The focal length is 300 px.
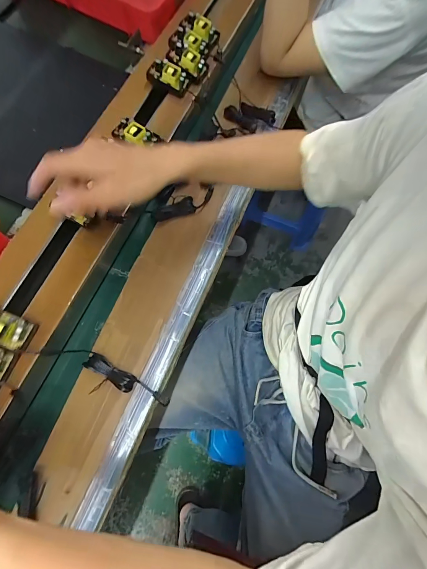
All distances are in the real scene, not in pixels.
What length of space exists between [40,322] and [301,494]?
50.9 cm

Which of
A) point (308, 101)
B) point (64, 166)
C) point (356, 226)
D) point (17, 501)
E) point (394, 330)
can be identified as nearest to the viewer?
point (394, 330)

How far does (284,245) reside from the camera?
4.111 ft

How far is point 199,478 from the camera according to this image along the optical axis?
103.1 centimetres

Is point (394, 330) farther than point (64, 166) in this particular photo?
No

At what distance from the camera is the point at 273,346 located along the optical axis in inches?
20.77

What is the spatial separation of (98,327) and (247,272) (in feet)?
2.814

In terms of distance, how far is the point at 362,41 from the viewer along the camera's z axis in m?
0.503

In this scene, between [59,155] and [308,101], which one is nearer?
[59,155]

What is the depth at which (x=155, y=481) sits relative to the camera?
1032mm

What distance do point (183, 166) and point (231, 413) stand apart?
1.570ft

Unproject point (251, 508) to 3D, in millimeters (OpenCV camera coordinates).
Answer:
(67, 392, 524)

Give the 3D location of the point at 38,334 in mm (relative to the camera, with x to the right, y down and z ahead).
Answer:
(-232, 67, 398)

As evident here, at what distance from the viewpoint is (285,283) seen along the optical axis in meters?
1.237

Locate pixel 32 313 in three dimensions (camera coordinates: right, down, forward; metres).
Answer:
(-0.241, 0.039, 0.399)

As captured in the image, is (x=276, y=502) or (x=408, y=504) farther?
(x=276, y=502)

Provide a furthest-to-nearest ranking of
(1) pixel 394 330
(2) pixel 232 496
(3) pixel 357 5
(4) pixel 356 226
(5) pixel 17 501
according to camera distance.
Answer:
(2) pixel 232 496 → (3) pixel 357 5 → (5) pixel 17 501 → (4) pixel 356 226 → (1) pixel 394 330

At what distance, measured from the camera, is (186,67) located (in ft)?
1.732

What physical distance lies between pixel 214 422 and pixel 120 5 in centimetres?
86.5

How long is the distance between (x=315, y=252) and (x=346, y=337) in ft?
3.393

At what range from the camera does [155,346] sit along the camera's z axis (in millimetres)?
447

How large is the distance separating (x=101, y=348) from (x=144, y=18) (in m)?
0.646

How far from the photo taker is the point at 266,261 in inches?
49.87
